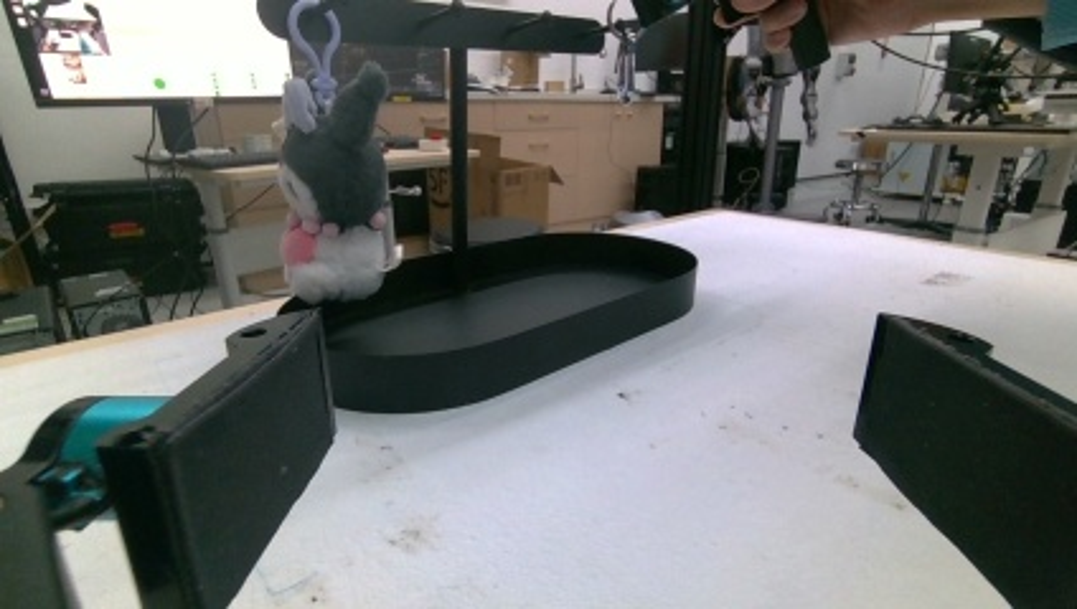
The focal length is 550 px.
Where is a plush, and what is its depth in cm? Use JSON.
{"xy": [339, 239], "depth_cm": 30.1}
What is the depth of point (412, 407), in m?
0.257
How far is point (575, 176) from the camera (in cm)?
322.8
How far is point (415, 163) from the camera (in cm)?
157.9
